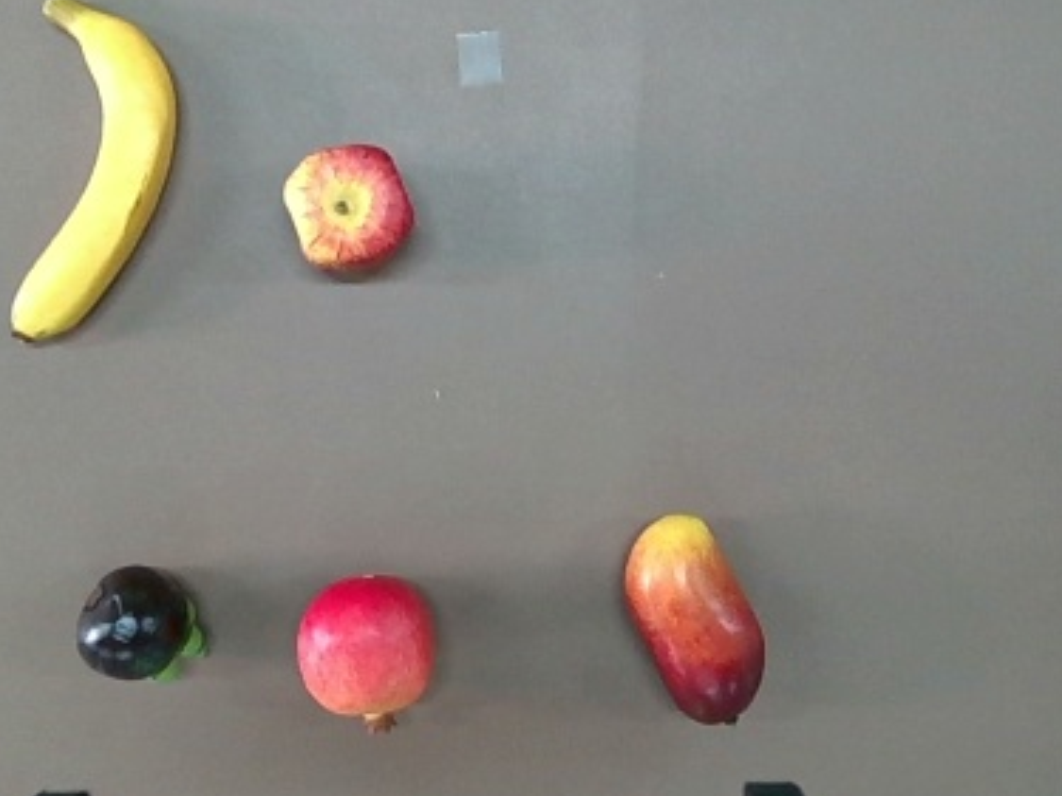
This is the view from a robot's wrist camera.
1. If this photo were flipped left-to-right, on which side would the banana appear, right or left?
right
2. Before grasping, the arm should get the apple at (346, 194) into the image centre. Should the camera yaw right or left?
left
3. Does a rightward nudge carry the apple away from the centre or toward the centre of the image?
toward the centre
